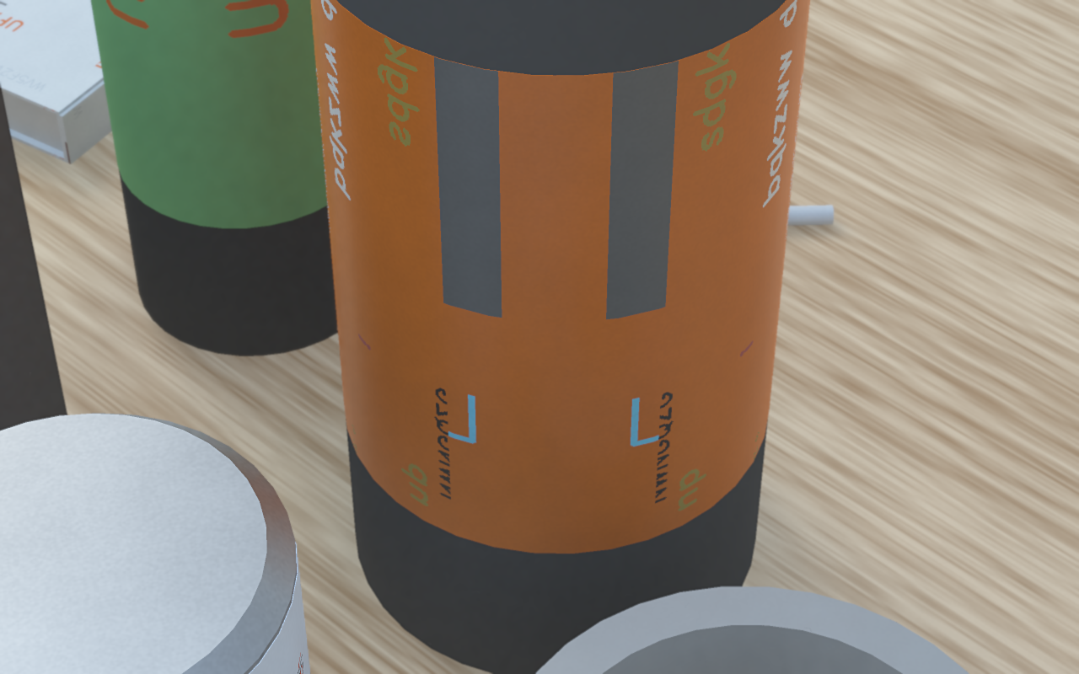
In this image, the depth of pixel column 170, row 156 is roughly 499 mm.
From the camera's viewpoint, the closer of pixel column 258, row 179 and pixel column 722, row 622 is pixel column 722, row 622.
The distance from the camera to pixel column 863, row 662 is 415 mm.
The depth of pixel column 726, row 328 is 416 mm.
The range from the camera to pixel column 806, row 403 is 527 mm.
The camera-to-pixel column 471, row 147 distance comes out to 375 mm.
